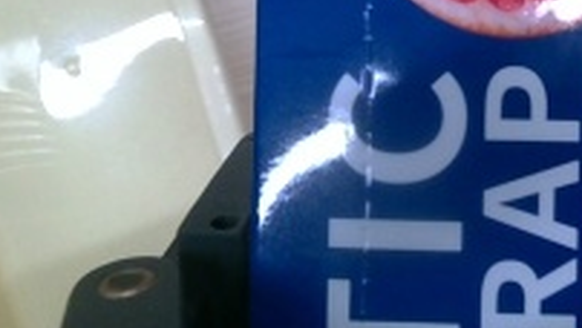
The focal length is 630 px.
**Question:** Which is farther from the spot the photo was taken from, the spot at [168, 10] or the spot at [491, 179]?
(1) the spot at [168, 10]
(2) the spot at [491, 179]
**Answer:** (1)

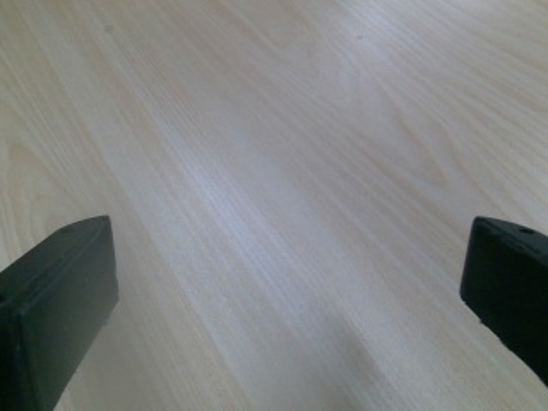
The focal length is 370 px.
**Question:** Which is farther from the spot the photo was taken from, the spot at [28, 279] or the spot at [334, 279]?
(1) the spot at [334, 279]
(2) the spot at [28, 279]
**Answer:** (1)

